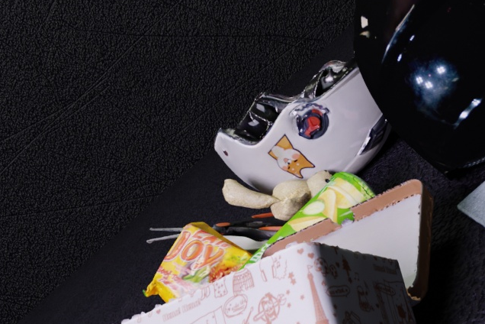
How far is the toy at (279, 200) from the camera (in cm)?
89.1
